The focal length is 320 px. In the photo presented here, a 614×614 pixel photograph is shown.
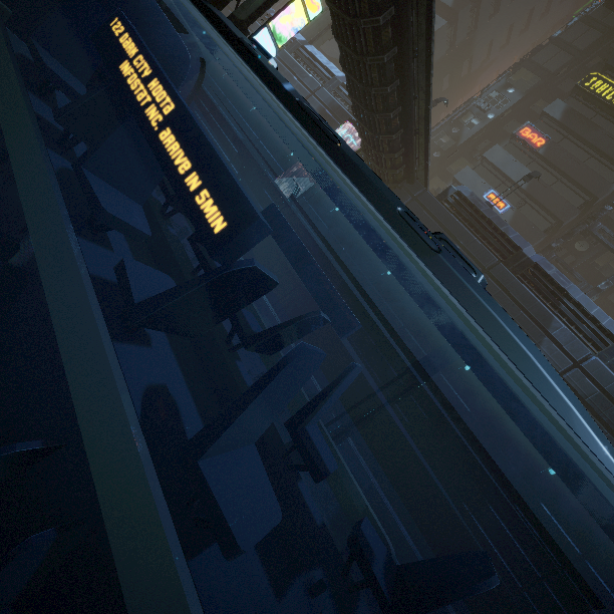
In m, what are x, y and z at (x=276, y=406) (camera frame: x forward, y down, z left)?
(1.72, 0.53, 0.16)

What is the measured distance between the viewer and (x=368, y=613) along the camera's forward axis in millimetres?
2381

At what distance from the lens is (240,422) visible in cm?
148

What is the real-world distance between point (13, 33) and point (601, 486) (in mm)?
6632

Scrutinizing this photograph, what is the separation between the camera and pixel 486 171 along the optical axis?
2825cm

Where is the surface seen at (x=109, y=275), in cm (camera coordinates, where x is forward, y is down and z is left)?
(228, -22, 139)

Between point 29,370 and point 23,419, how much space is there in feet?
1.87

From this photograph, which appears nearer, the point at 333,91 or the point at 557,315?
the point at 557,315

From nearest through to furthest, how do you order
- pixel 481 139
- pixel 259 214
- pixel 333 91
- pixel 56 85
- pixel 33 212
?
pixel 259 214
pixel 33 212
pixel 56 85
pixel 333 91
pixel 481 139

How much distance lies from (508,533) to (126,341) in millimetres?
18586

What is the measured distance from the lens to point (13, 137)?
2.09 m

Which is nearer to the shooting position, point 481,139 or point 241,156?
point 241,156

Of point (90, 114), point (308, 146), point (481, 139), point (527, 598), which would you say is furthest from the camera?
point (481, 139)

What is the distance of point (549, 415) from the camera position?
4.89 feet

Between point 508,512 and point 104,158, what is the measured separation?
1898 cm

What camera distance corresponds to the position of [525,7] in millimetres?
39154

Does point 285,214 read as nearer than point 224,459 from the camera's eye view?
No

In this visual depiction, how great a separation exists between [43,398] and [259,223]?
3.50m

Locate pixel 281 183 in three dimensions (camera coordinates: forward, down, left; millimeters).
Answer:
(22846, -8836, 1804)

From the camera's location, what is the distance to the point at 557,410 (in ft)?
4.90

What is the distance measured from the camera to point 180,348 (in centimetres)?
276

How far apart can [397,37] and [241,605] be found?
15.3 meters

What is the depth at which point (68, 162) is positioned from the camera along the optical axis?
9.17 ft
